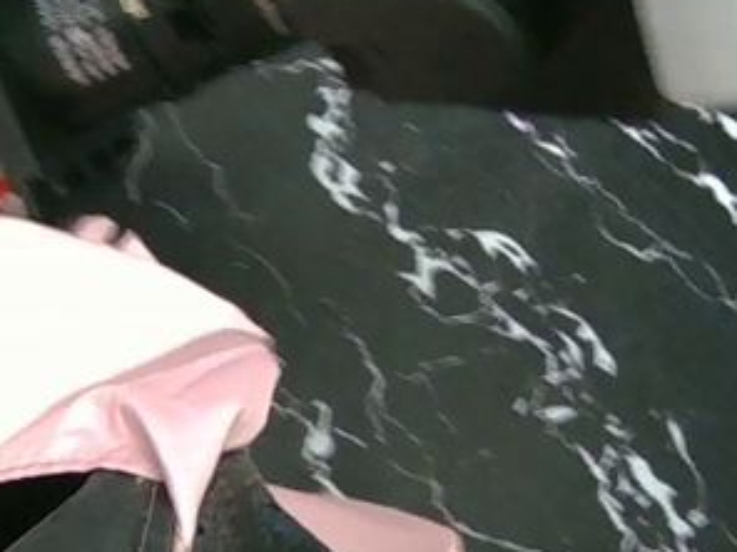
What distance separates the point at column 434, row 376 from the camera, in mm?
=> 426 mm
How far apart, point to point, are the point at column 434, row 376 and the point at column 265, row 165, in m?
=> 0.11 m
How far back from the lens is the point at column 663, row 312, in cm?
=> 48 cm
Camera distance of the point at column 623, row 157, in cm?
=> 49 cm
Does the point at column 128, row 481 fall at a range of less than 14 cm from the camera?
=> yes
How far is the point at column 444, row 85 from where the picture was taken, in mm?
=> 237 mm
